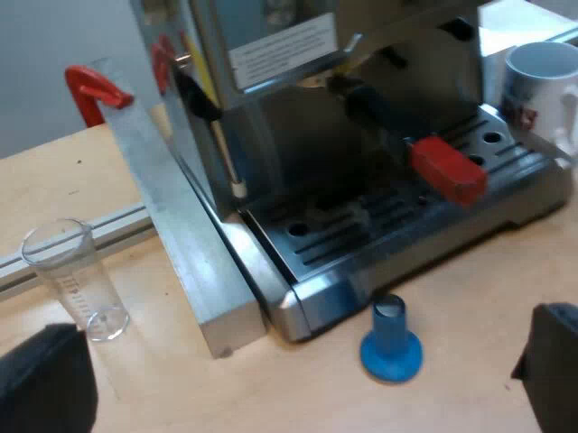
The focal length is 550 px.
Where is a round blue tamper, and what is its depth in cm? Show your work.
Pixel: (391, 341)
Endpoints: (363, 338), (418, 338)
Apparent size = 418 − 363 = 55 px
Physical size ≈ 4.4 cm
Depth = focal length × physical size ÷ apparent size = 550 × 4.4 ÷ 55 = 44.0 cm
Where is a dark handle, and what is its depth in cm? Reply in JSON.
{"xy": [397, 131], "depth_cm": 34.8}
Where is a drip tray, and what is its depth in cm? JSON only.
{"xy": [361, 225], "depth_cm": 49.1}
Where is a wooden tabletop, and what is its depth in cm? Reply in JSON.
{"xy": [470, 307], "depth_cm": 47.9}
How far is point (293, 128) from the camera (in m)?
0.510
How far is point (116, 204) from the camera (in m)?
0.659
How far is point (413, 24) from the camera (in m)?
0.366
